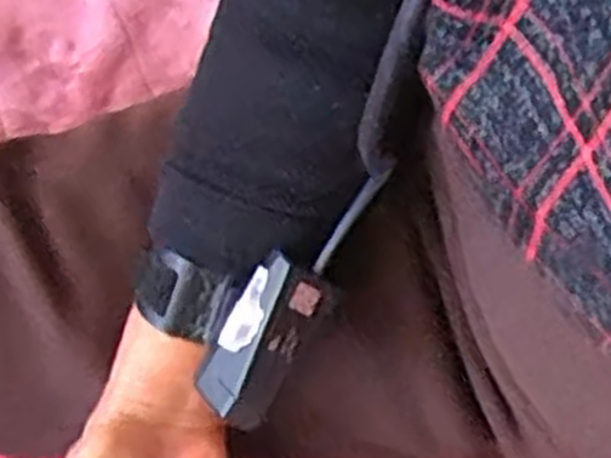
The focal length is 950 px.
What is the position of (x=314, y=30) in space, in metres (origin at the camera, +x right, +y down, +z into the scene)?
(0.003, -0.075, 0.367)

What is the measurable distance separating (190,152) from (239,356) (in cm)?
9.2

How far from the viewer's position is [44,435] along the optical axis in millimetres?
479

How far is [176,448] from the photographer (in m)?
0.419

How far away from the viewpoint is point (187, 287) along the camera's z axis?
0.400 meters

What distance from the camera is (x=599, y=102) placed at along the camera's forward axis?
0.247 m

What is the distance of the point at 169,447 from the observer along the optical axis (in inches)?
16.42

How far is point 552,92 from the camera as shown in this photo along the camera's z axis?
263 mm

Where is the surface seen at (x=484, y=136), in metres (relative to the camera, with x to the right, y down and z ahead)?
(0.052, -0.027, 0.288)

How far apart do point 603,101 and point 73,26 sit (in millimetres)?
454

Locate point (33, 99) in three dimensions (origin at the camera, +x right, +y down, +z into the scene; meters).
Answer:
(-0.174, -0.082, 0.596)

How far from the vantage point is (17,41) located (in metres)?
0.619

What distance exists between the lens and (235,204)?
0.395 meters

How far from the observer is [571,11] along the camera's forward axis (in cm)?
25.2
